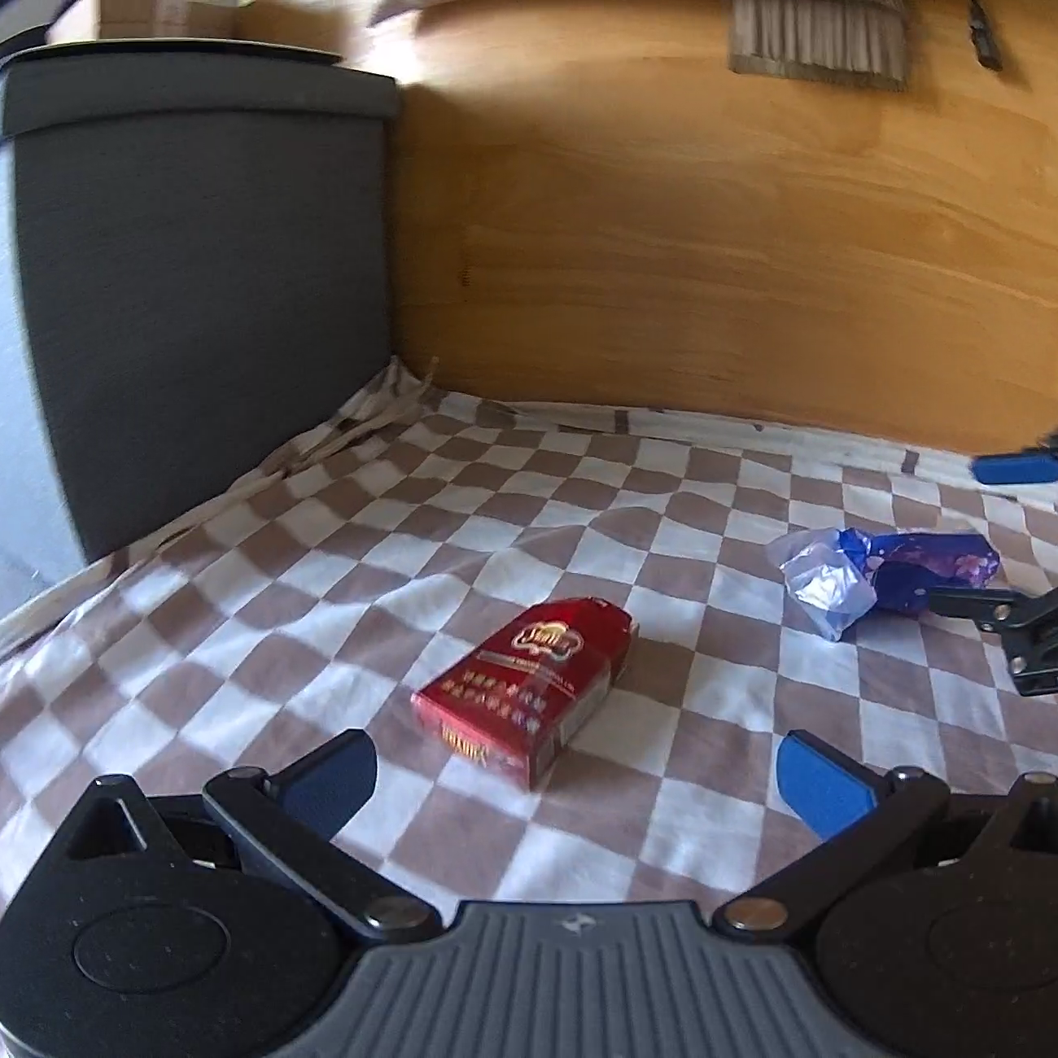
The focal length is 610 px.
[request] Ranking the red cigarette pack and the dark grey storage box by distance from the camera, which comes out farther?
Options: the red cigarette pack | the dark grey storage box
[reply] the dark grey storage box
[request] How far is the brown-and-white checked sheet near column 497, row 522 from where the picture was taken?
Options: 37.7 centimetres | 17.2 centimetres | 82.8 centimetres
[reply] 37.7 centimetres
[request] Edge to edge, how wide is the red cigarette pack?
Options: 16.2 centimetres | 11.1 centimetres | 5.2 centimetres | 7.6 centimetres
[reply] 5.2 centimetres
